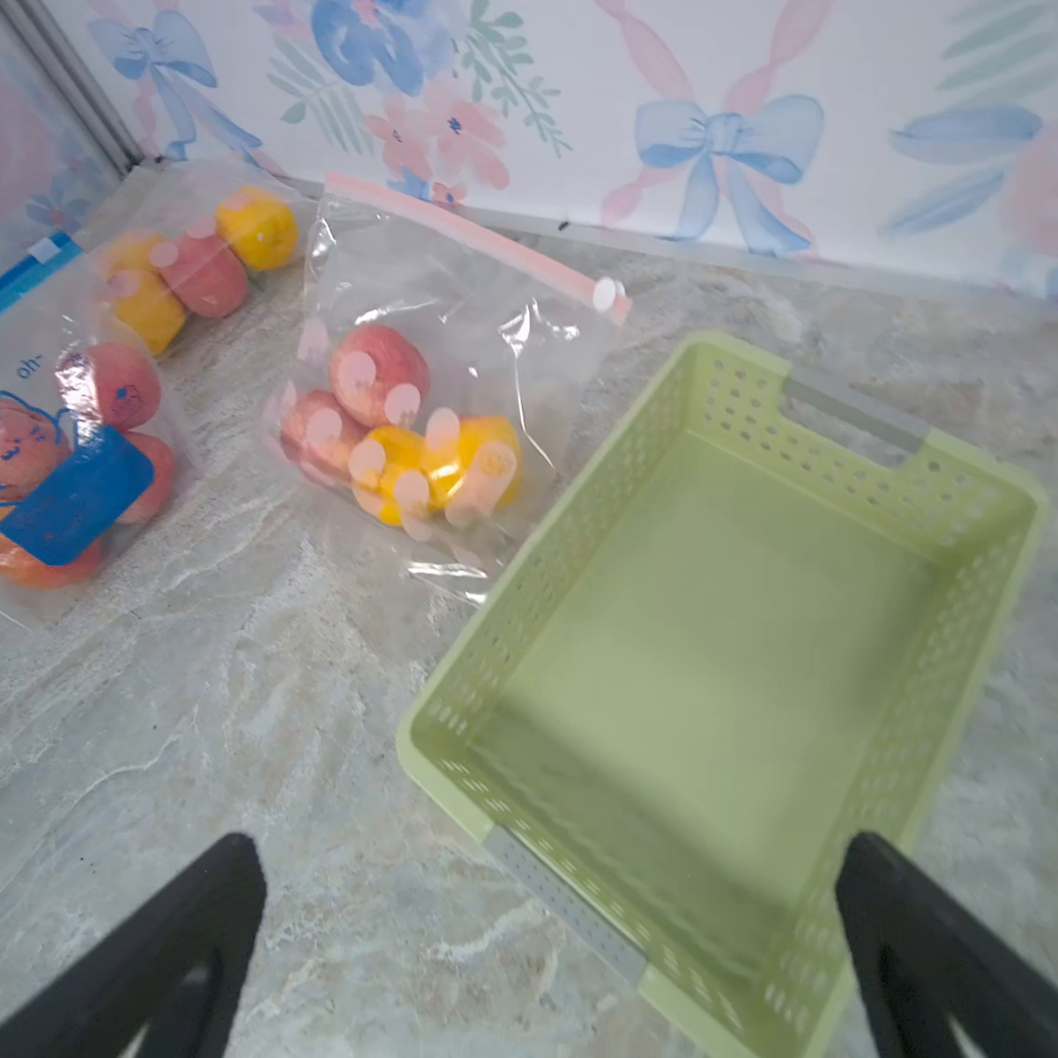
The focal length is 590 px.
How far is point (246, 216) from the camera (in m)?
0.519
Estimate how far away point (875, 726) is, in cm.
34.5
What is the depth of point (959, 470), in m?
0.328
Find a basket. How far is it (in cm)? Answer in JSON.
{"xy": [552, 569], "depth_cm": 35.5}
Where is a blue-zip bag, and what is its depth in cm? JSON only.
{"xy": [49, 475], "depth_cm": 39.2}
